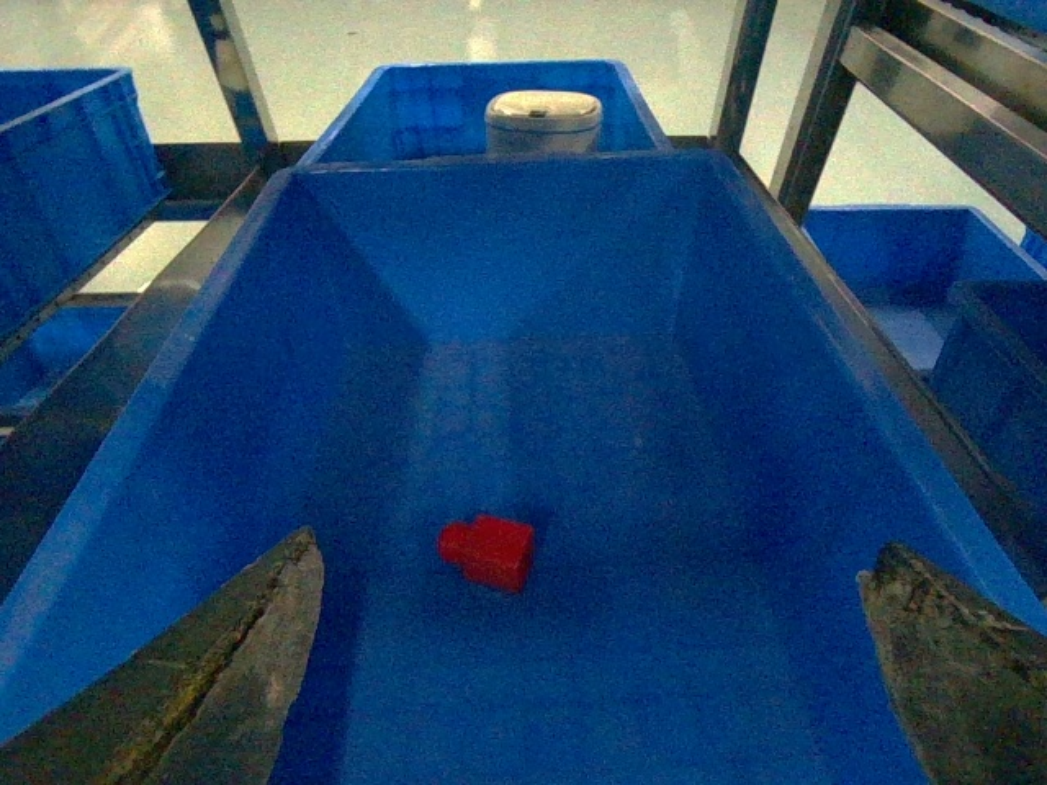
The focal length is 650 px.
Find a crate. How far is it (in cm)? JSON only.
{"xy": [395, 107], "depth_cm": 89.0}
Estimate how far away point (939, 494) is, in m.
0.255
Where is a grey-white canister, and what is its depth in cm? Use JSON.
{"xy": [543, 120], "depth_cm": 72.8}
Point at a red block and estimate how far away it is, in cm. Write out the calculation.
Location: (488, 551)
Edge pixels: (439, 540), (530, 560)
Size in the image = √((530 - 439)² + (560 - 540)²) = 93 px
Actual size ≈ 5.9 cm
Distance from the camera = focal length × actual size / size in the image = 650 × 5.9 / 93 = 41.2 cm
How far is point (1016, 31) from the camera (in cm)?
71.0
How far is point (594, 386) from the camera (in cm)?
57.3
